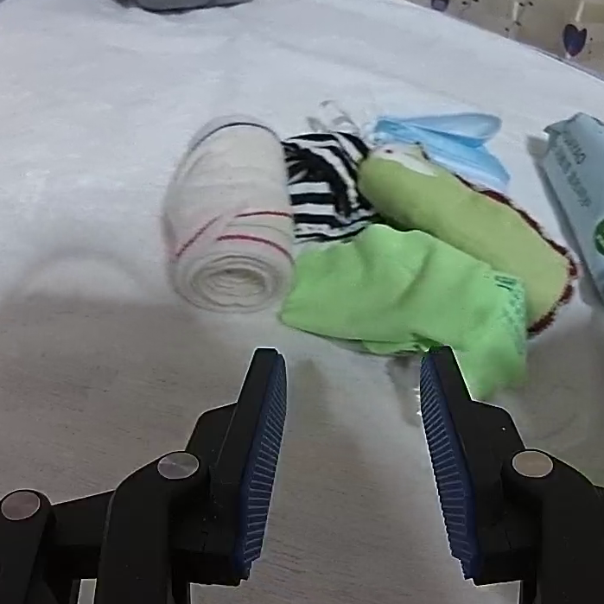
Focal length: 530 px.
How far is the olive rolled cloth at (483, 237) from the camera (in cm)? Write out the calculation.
Physical span ≈ 10.7 cm
Edge pixels: (375, 151), (562, 300)
Span in pixels = sqrt((562 - 375)^2 + (300 - 151)^2) = 239 px
Depth = focal length * physical span / span in pixels = 530 * 10.7 / 239 = 23.7 cm
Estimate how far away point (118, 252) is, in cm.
20.6
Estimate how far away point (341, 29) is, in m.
0.435
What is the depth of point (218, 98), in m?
0.306
